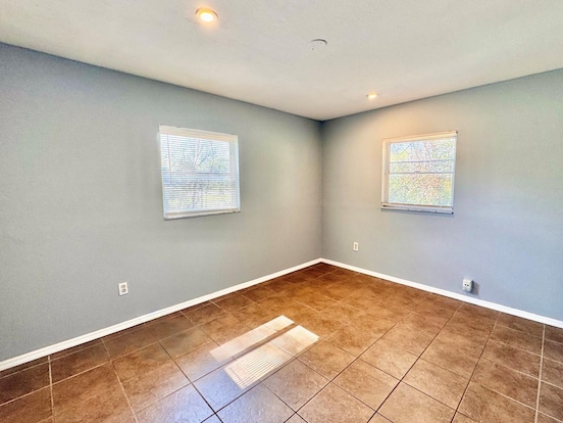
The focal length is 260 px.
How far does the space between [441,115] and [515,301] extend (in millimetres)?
2167

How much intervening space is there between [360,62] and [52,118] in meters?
2.55

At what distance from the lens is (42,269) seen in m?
2.24

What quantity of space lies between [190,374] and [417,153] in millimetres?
3305

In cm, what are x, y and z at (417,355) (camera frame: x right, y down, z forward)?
(111, 116, 204)

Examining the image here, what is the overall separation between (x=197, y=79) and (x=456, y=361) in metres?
3.36

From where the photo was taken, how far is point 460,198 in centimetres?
283

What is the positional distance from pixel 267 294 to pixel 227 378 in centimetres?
140

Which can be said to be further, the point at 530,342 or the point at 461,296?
the point at 461,296

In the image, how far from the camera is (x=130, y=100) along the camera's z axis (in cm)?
253

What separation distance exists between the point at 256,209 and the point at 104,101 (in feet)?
6.37

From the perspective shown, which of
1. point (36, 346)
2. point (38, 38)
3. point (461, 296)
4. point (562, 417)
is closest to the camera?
point (562, 417)

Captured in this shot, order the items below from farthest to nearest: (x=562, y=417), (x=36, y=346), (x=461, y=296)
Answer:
(x=461, y=296)
(x=36, y=346)
(x=562, y=417)

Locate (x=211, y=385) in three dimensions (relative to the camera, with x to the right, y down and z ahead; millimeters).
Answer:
(-474, 1203, 1859)

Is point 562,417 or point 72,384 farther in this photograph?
point 72,384

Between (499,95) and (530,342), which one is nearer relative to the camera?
(530,342)

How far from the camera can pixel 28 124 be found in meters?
2.11

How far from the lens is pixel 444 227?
2988 millimetres

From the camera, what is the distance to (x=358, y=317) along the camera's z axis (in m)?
2.67

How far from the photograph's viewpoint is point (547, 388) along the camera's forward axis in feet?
5.34

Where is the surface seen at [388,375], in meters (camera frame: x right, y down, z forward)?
(0.78, 1.18, 1.85)

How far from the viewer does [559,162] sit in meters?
2.19

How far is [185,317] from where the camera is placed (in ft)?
9.23
